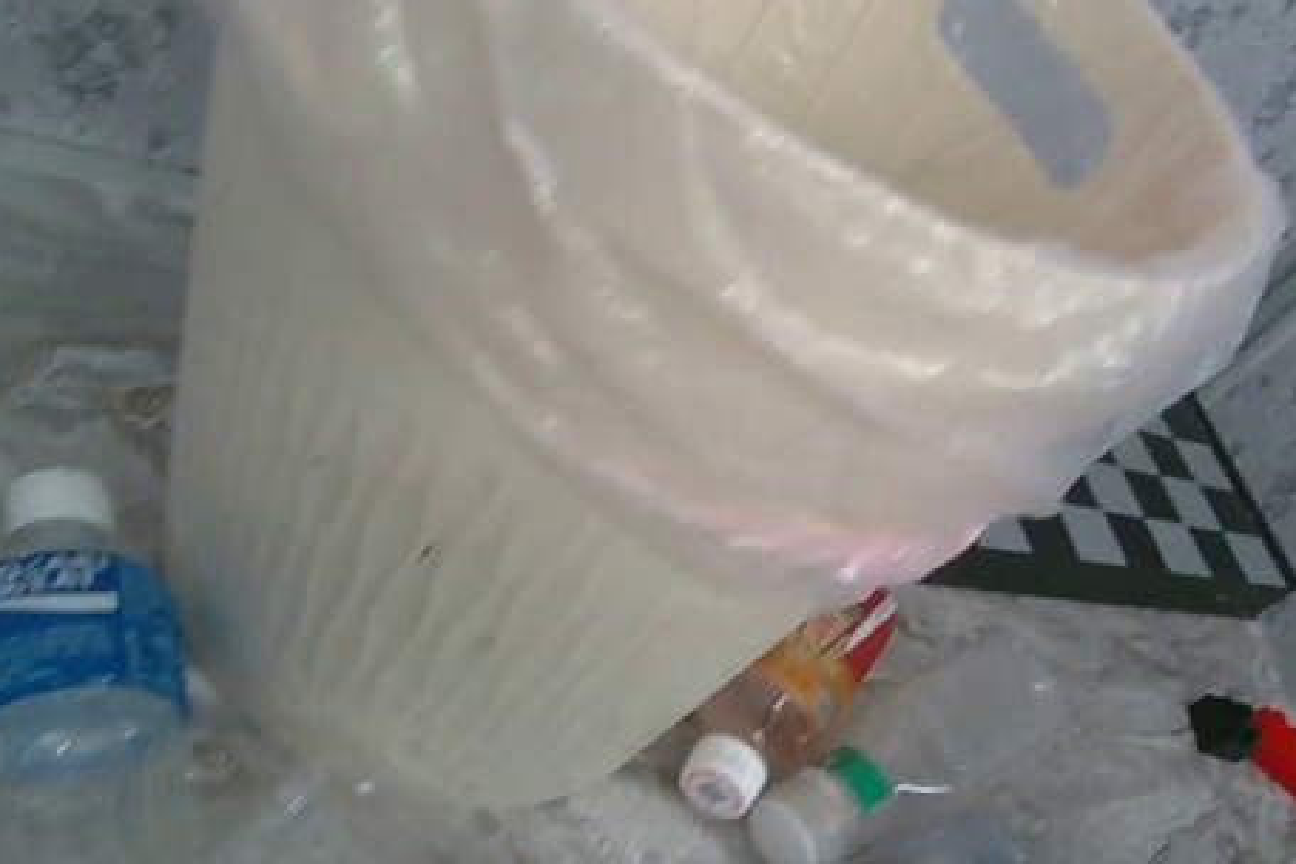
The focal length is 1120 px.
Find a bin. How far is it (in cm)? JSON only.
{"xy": [680, 254], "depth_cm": 18.8}
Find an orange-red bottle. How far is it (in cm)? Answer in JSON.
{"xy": [763, 726], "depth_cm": 44.5}
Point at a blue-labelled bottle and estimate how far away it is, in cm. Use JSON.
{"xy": [63, 632], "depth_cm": 31.2}
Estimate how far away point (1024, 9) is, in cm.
36.3
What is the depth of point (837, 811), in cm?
44.4
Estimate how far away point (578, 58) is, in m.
0.17
